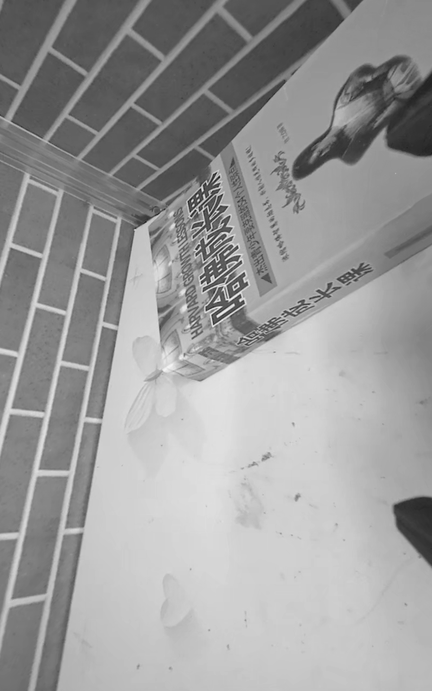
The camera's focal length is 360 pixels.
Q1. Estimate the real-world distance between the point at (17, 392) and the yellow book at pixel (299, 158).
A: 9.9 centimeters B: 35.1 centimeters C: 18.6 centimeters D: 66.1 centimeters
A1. B

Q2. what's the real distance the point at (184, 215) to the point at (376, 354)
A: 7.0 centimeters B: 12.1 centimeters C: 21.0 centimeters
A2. C

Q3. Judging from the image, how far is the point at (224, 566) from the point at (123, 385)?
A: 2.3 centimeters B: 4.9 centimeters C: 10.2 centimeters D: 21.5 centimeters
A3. D

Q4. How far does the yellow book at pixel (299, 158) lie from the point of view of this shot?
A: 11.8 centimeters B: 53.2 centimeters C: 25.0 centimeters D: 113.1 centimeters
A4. C

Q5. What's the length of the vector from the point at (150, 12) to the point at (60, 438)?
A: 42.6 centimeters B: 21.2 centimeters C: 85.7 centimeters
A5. A

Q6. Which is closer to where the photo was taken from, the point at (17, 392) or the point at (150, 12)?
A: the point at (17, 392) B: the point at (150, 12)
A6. B

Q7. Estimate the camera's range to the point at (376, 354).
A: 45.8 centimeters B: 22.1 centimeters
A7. B

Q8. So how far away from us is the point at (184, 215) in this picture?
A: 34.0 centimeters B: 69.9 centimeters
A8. A

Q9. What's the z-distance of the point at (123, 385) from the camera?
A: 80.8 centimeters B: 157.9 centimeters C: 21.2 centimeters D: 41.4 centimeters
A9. D

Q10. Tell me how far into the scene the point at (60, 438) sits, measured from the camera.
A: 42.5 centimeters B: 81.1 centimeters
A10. A

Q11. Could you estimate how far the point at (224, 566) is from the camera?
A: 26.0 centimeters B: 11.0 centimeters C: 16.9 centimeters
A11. A

